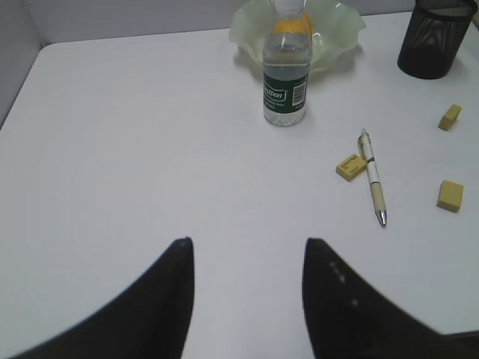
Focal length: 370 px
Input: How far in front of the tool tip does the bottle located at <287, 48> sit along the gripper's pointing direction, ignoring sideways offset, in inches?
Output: Approx. 13.8 in
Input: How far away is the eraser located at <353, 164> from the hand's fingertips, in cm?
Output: Approx. 35.0 cm
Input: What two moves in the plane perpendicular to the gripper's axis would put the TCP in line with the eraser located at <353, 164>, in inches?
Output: 5.2 in to the right and 3.3 in down
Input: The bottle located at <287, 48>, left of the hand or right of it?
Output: Right
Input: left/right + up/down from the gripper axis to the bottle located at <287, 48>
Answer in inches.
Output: 2.0 in to the right and 1.9 in up
